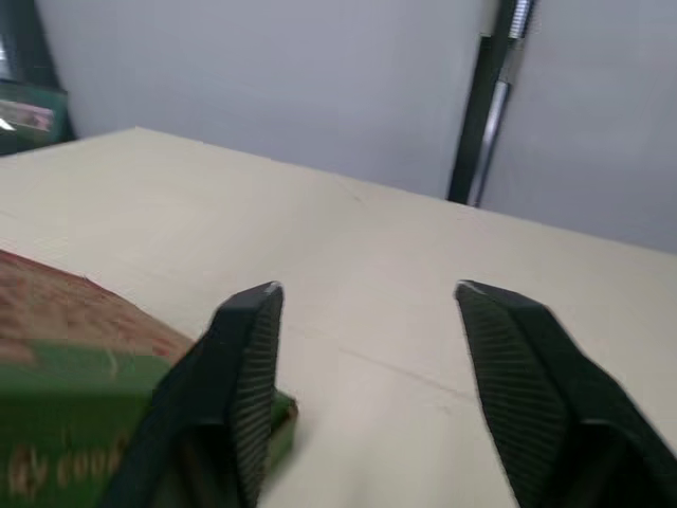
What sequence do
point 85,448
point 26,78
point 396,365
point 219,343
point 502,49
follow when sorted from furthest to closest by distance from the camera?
1. point 26,78
2. point 502,49
3. point 396,365
4. point 85,448
5. point 219,343

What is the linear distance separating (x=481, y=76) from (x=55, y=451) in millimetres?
732

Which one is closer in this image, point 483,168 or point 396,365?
point 396,365

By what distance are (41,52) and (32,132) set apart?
192mm

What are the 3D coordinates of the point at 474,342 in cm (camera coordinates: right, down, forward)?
(3.1, 2.0, 9.4)

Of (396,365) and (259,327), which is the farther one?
(396,365)

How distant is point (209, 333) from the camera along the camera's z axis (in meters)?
0.072

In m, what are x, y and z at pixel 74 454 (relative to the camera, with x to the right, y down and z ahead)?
(-0.076, 0.057, 0.117)

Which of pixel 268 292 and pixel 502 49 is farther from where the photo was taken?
pixel 502 49

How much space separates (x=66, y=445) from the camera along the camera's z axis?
0.115 m

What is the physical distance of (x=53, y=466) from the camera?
11.3 centimetres

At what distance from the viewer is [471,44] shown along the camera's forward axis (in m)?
0.668

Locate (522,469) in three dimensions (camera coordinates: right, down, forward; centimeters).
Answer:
(3.1, 3.7, 7.1)

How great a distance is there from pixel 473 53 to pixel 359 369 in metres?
0.589

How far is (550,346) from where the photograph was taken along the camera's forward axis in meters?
0.068

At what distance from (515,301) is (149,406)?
0.223 feet

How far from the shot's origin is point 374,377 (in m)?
0.304

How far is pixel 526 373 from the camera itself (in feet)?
0.224

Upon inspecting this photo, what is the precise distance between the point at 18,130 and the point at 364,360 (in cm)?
102.9

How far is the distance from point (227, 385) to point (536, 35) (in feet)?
2.329

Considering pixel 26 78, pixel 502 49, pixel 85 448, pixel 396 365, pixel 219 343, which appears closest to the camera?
pixel 219 343

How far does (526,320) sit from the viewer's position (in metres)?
0.074

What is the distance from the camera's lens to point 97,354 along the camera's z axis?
0.504ft
